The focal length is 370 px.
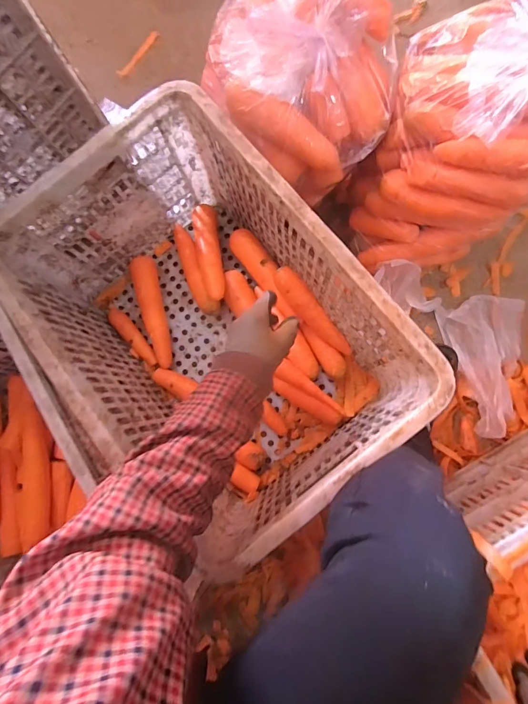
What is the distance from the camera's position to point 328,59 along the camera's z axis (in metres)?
0.444

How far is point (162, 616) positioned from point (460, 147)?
552 mm

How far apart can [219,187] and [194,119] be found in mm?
139

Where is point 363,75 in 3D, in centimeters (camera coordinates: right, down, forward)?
(12.3, -34.3, 45.8)

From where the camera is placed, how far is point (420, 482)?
32.0 centimetres

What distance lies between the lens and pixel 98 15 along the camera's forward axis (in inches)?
31.96

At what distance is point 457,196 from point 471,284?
24.8cm

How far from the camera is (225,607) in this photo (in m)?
0.660

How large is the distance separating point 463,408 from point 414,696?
0.476 meters

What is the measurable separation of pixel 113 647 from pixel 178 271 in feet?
1.965

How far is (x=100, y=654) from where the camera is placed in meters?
0.203

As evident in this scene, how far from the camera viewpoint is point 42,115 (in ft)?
1.729

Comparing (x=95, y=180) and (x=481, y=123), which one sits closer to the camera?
(x=481, y=123)

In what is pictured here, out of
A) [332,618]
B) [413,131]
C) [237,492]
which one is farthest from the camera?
[237,492]

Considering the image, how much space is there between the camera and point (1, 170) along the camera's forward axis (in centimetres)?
53.2

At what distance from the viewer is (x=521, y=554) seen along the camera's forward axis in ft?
1.228

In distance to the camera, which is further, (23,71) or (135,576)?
(23,71)

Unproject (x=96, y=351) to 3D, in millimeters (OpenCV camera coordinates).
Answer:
(-250, -1, 549)

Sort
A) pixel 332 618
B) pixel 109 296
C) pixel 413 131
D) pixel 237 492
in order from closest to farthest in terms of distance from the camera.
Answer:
pixel 332 618
pixel 413 131
pixel 237 492
pixel 109 296

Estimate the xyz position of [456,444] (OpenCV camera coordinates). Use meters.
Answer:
(0.333, 0.160, 0.637)

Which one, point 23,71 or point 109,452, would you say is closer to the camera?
point 109,452

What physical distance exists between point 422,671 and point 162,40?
3.496ft

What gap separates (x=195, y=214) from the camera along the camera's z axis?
2.215ft
